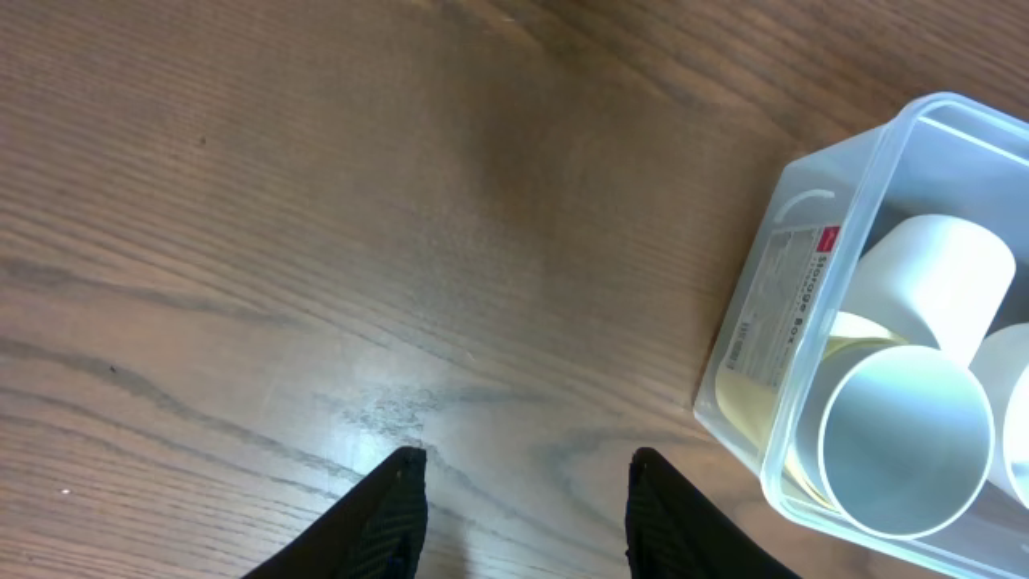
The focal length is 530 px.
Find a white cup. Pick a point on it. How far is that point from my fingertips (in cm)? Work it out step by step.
Where the fingertips would meet: pixel (512, 479), depth ≈ 9.5 cm
White cup: pixel (894, 427), depth ≈ 22.0 cm
Forward = object depth − fingertip depth = 22.0 − 9.5 = 12.5 cm
Right of the fingertips ≈ 16.1 cm
Down from the fingertips ≈ 2.3 cm
Distance = √(forward² + right² + down²) = √(12.5² + 16.1² + 2.3²) = 20.5 cm
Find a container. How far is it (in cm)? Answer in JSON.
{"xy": [941, 161], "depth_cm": 23.5}
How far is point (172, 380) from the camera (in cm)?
27.6
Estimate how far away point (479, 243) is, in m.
0.288
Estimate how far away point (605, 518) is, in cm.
30.8
